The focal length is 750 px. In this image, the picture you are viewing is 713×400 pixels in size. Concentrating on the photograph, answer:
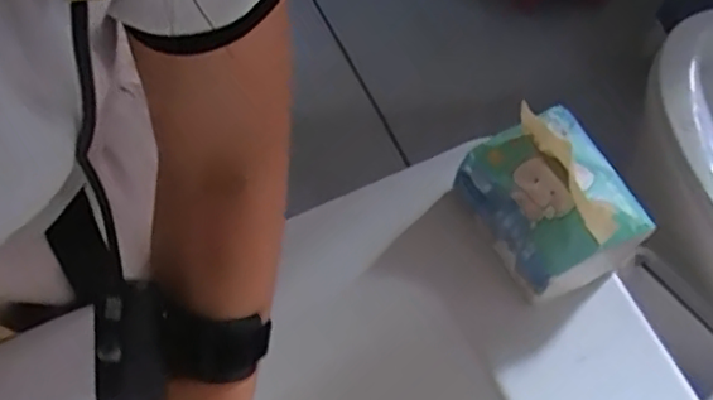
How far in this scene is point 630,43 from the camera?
5.449ft

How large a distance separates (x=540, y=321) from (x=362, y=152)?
103.5 cm

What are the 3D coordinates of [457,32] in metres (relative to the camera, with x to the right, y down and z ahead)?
(0.266, -0.441, 1.976)

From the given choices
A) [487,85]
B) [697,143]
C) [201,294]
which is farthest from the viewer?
[487,85]

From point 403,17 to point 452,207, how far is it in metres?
1.518

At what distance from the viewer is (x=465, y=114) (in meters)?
2.044

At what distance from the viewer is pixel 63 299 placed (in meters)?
0.572

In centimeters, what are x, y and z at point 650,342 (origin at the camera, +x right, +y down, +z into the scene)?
(22.1, 10.7, 55.9)

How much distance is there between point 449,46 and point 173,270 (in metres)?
1.696

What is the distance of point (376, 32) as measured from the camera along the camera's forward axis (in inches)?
82.97

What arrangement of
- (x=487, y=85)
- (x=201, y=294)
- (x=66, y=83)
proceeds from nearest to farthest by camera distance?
(x=66, y=83) → (x=201, y=294) → (x=487, y=85)

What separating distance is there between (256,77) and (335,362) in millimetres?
342

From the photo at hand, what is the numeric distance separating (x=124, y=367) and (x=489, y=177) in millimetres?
287

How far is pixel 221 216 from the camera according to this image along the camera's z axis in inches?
15.20

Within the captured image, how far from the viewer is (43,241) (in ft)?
1.584

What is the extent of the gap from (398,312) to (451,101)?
151.7 centimetres

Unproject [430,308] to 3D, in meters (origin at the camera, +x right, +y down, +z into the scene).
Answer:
(0.058, 0.085, 0.587)

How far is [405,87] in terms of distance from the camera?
2129mm

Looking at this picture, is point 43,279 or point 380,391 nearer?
point 43,279

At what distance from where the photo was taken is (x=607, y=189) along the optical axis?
20.70 inches

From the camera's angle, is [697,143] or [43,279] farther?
[697,143]

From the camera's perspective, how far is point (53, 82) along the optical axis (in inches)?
10.41
